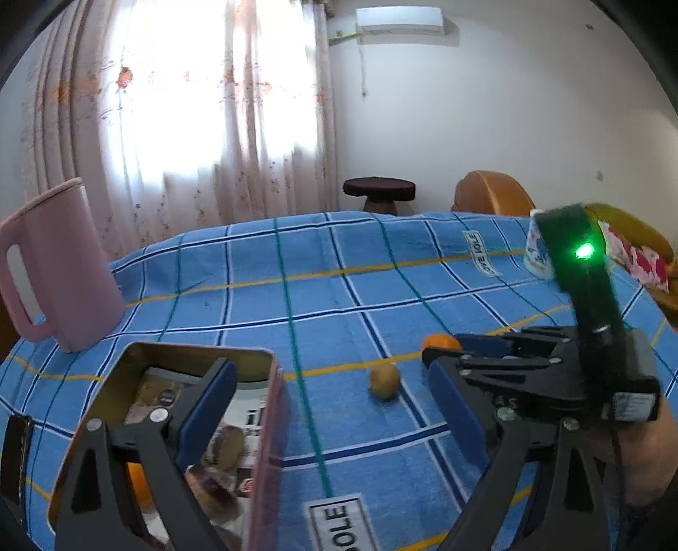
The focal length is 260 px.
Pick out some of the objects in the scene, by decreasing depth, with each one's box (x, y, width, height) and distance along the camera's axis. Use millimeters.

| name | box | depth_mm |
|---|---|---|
| dark round stool | [343, 176, 73, 39] | 1885 |
| brown leather chair | [451, 170, 84, 47] | 1233 |
| white blue patterned cup | [524, 209, 29, 70] | 331 |
| small brown round fruit | [370, 363, 30, 37] | 185 |
| small brown round fruit | [202, 425, 44, 47] | 127 |

